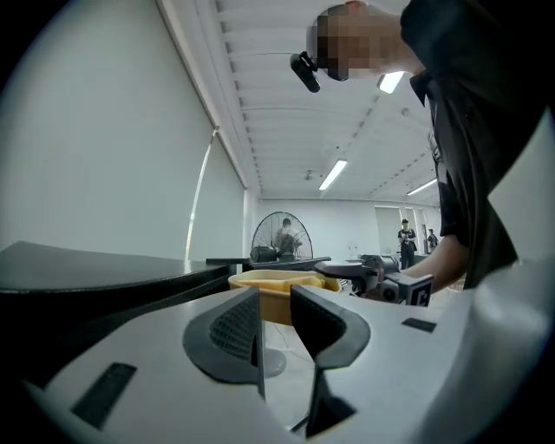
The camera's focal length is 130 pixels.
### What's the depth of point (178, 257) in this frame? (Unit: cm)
92.8 cm

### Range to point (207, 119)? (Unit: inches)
44.2 in

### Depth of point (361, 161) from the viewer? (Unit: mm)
2342 mm

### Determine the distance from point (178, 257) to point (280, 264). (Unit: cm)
101.6 cm

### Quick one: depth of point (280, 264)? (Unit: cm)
35.2 cm

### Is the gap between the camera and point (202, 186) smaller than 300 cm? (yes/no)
Yes

